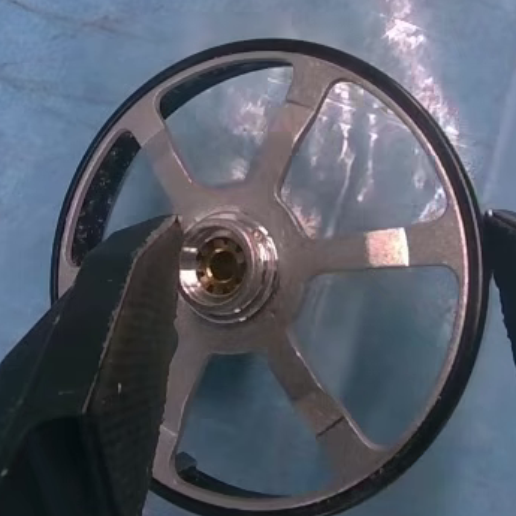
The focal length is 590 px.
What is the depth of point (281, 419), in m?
0.129
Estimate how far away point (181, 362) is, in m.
0.110
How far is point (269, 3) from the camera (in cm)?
15.3
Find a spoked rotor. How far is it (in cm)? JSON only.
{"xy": [271, 277], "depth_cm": 10.3}
